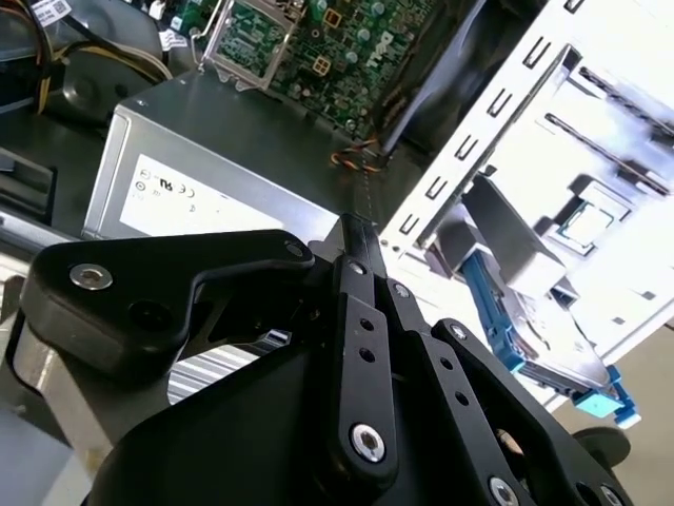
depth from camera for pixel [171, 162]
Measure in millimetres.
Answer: Pixel [171, 162] is at a depth of 205 millimeters.
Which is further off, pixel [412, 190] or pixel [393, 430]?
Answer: For pixel [412, 190] versus pixel [393, 430], the deeper object is pixel [412, 190].
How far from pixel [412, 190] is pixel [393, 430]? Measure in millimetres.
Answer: A string stretched from pixel [393, 430] to pixel [412, 190] would measure 143 millimeters.
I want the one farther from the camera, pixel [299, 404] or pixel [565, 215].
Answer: Out of pixel [299, 404] and pixel [565, 215], the one further from the camera is pixel [565, 215].
